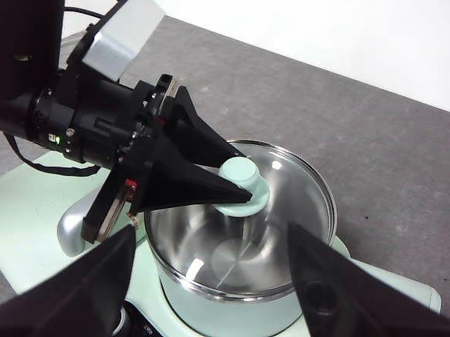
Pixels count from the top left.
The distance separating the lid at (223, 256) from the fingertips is 19 cm.
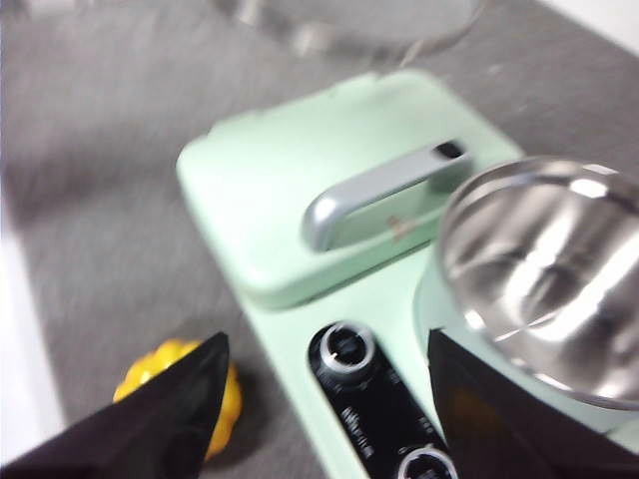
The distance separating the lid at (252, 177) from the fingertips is 25 cm.
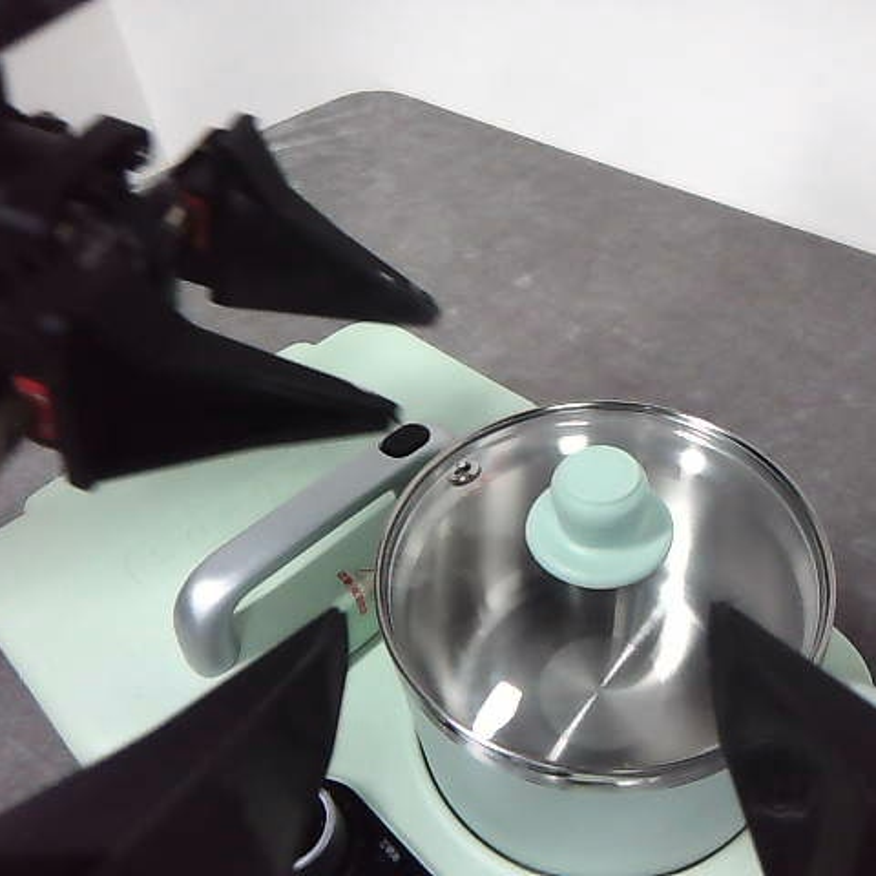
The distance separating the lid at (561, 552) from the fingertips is 14 cm.
